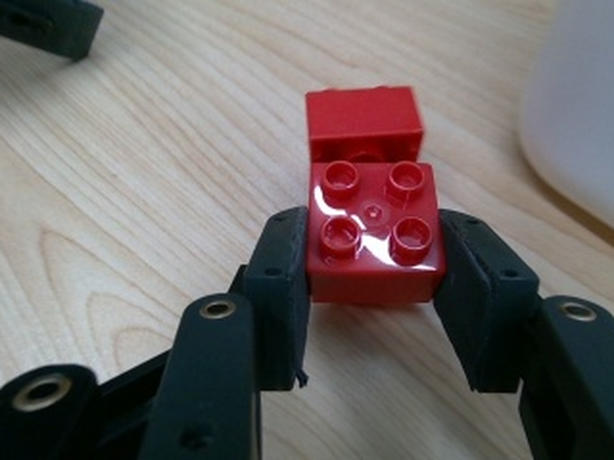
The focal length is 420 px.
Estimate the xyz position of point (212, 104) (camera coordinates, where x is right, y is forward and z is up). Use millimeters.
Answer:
(-37, 166, 49)

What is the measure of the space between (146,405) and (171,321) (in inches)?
2.16

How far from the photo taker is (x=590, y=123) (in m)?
0.100

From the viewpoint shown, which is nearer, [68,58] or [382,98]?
[382,98]

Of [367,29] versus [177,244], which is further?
[367,29]

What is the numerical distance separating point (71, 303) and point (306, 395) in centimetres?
7.3

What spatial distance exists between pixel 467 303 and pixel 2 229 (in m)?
0.143

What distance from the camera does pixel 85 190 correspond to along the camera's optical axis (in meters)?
0.147

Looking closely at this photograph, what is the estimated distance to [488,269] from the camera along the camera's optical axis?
0.071 meters

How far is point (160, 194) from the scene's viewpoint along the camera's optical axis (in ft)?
0.472

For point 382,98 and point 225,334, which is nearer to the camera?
point 225,334

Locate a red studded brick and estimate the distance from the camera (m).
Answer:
(375, 234), 0.089 m

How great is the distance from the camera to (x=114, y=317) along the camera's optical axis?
0.122 metres

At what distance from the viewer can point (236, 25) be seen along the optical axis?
0.193 metres

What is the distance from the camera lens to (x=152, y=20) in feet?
0.650

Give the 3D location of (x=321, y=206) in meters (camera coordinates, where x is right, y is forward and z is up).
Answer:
(0.003, 0.094, 0.005)

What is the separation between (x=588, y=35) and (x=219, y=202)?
0.366 feet

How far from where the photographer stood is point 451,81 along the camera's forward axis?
6.50 inches
